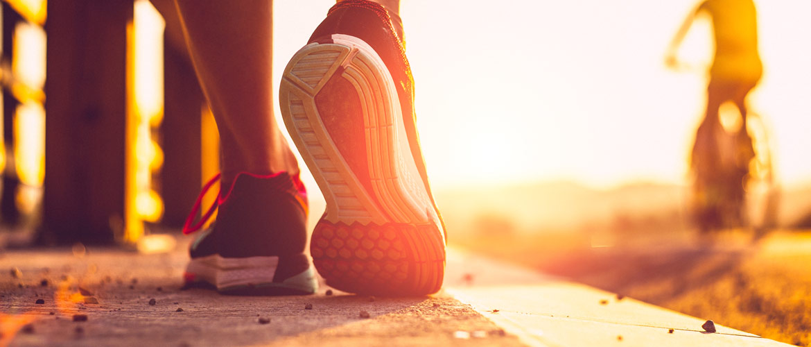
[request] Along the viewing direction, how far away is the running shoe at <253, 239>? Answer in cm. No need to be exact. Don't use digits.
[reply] sixty-six centimetres
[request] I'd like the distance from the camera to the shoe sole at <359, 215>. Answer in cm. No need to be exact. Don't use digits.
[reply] sixty centimetres
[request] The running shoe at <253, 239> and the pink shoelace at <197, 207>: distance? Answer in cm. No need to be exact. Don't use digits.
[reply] eight centimetres
